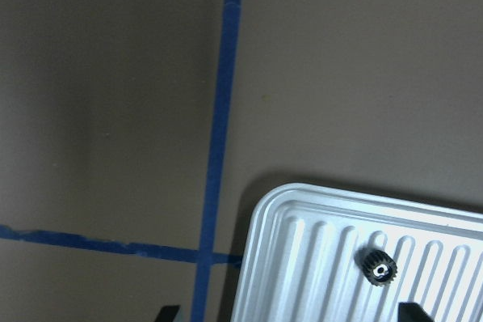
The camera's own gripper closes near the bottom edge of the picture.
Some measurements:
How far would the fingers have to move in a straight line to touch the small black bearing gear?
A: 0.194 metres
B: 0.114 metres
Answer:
B
